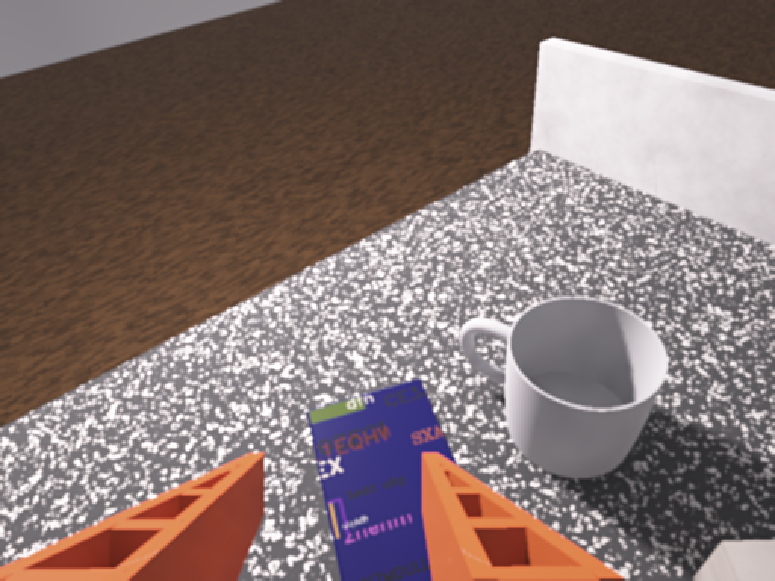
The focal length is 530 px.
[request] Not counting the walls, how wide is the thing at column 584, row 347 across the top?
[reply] Roughly 86 millimeters.
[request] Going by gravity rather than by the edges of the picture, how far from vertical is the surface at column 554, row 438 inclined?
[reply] Roughly 2°.
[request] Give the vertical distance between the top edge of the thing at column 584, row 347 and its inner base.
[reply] Roughly 73 millimeters.
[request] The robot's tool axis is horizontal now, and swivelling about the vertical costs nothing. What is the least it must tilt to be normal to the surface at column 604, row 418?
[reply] Roughly 1°.
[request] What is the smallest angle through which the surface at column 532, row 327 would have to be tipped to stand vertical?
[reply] Roughly 0°.
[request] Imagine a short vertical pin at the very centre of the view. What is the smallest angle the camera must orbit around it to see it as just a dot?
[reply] Roughly 48°.
